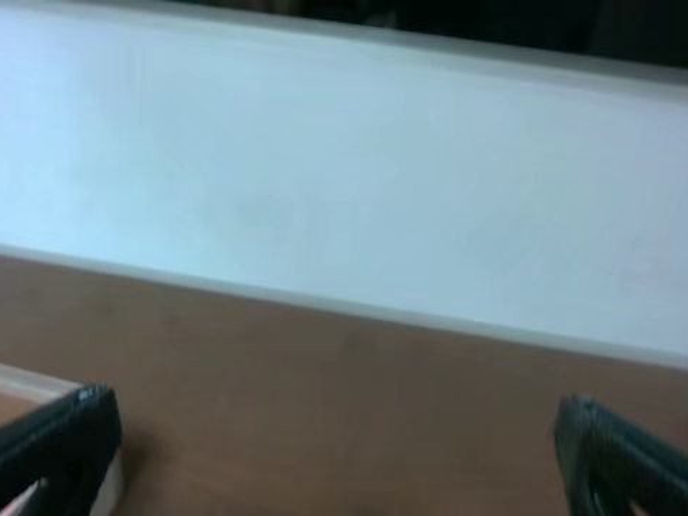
Question: Who is nearer to the camera, pixel 144,42 or pixel 19,366?
Answer: pixel 19,366

Question: For the log: distance between pixel 217,321 and pixel 144,42 (inches)? Leave out the unit.
Answer: 14.3

Question: Which of these two is further from the camera: pixel 576,297, pixel 571,66?
Answer: pixel 576,297

Question: What's the distance between pixel 426,479 and pixel 571,66 (inches)? Leave out the unit.
Answer: 19.5

Question: Camera-to-pixel 217,321 range (inches)? Leave out the unit.
Answer: 24.2

Question: In terms of depth, which comes first from the camera: pixel 426,479 or pixel 15,396?
Answer: pixel 15,396

Question: How much is the distance from pixel 19,366 to pixel 576,297 (inches)? Leave out the unit.
Answer: 27.6

